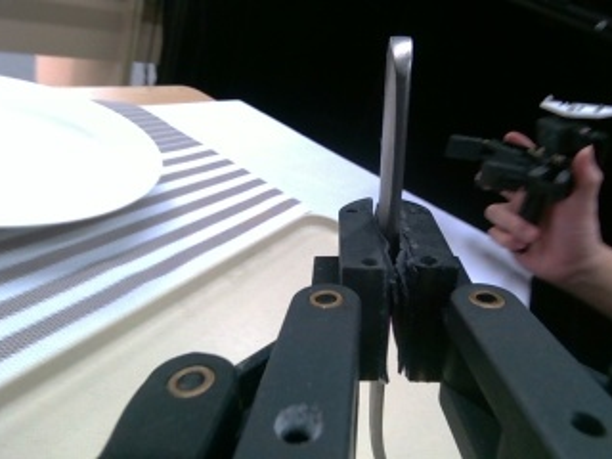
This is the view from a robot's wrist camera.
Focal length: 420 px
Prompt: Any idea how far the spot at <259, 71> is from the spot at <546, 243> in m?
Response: 1.108 m

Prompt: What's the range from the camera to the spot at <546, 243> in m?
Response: 0.435 m

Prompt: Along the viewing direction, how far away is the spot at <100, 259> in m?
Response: 0.281 m

